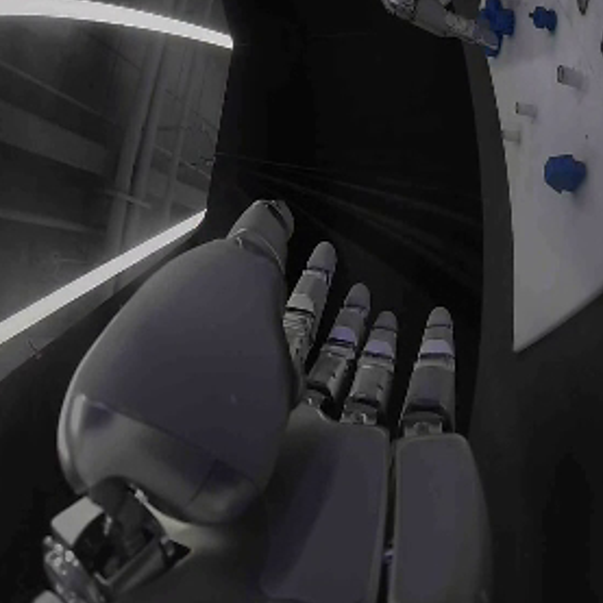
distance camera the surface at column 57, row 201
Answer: 1.62 m
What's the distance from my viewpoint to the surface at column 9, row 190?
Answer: 1.26 m
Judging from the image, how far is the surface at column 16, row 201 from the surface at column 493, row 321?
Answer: 2.35 m
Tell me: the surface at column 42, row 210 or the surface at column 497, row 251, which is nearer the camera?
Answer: the surface at column 497, row 251
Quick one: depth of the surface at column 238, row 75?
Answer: 1.36 m
